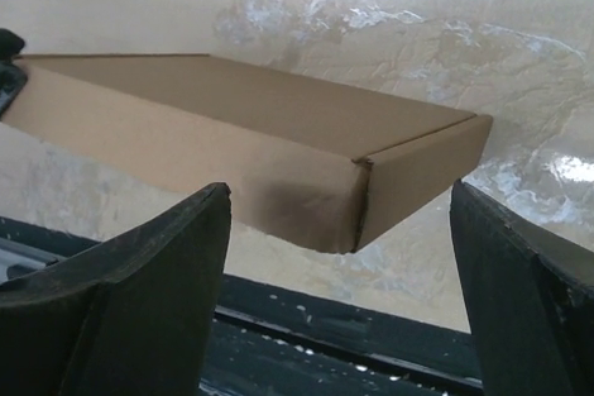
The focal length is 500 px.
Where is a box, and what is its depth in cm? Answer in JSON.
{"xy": [325, 162], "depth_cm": 15.4}
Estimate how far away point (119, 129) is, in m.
0.198
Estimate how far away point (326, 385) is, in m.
0.344
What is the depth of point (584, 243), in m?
0.244
